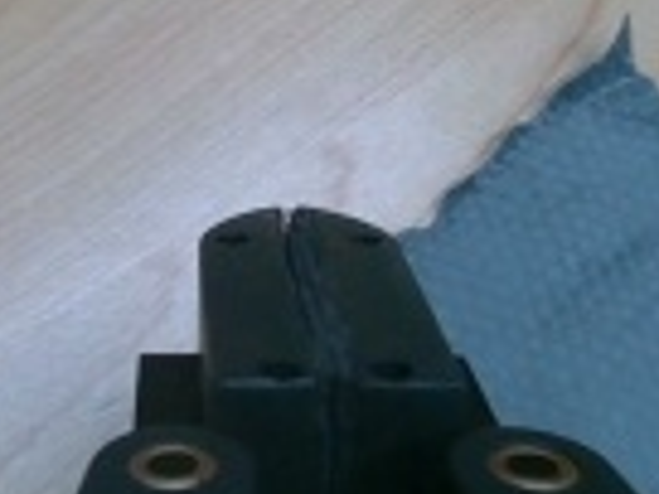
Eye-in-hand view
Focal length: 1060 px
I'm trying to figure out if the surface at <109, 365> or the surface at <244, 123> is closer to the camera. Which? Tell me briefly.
The surface at <109, 365> sits closer.
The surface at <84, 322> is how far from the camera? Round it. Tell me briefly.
Roughly 0.15 meters from the viewpoint.
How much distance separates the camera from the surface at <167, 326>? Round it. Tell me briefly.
That's 0.15 meters.
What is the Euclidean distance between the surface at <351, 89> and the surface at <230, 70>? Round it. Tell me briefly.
That's roughly 0.02 meters.
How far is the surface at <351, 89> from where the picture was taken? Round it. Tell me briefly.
It's about 0.17 meters away.
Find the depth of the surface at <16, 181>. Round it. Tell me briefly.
It's 0.16 meters away.
